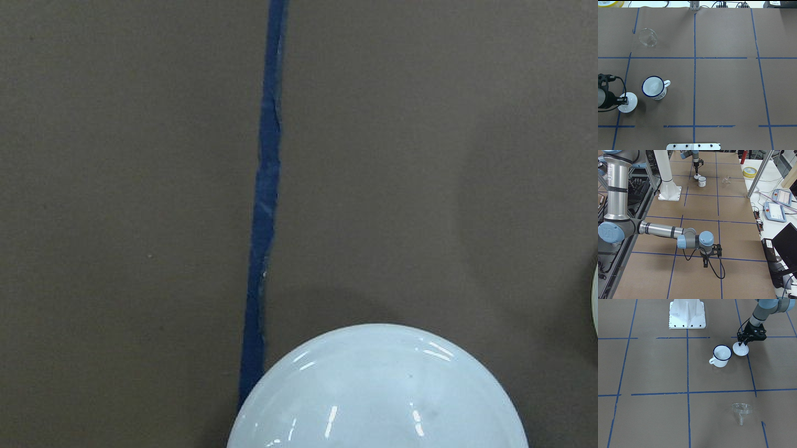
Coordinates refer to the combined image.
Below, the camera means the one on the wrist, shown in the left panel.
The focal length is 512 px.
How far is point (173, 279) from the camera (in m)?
0.207
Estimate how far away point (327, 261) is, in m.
0.213
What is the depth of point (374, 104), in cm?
21.9
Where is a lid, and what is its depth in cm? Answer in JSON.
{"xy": [378, 429], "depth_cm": 16.8}
